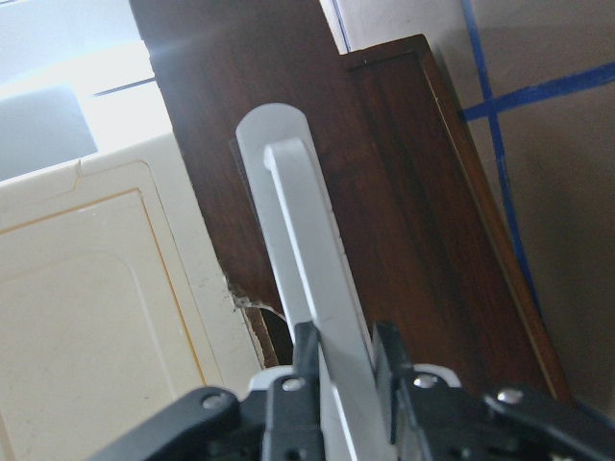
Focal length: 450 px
camera to the spot at (244, 416) longer than camera to the spot at (582, 91)?
A: Yes
B: No
=> B
Could you estimate how far the spot at (117, 242) is from the camera?
A: 7.0 inches
B: 12.1 inches
C: 21.2 inches
=> B
how far between the spot at (274, 42) and the spot at (582, 91)
A: 9.6 inches
B: 4.4 inches
C: 6.5 inches
=> C
the depth at the spot at (274, 42)?
A: 12.8 inches
B: 7.5 inches
=> B
